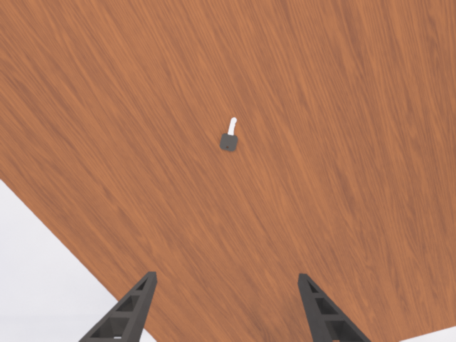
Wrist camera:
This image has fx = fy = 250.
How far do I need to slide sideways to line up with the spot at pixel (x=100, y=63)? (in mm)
The lateral move that lines the hand up with the spot at pixel (x=100, y=63) is 189 mm left.
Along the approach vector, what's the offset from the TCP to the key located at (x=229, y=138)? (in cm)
Along the tool axis, the key located at (x=229, y=138) sits beyond the tool tip by 29.1 cm.
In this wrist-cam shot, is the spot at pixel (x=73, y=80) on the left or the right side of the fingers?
To reach the spot at pixel (x=73, y=80), the hand has to go left.
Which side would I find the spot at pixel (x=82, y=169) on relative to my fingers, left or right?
To center on the spot at pixel (x=82, y=169), the arm must translate left.
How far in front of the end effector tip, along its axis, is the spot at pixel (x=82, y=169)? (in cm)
Along the tool axis, the spot at pixel (x=82, y=169) sits beyond the tool tip by 29.8 cm.
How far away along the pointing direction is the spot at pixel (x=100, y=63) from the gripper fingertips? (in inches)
Measured along the approach axis, the fingertips are short of the spot at pixel (x=100, y=63) by 11.6 in.
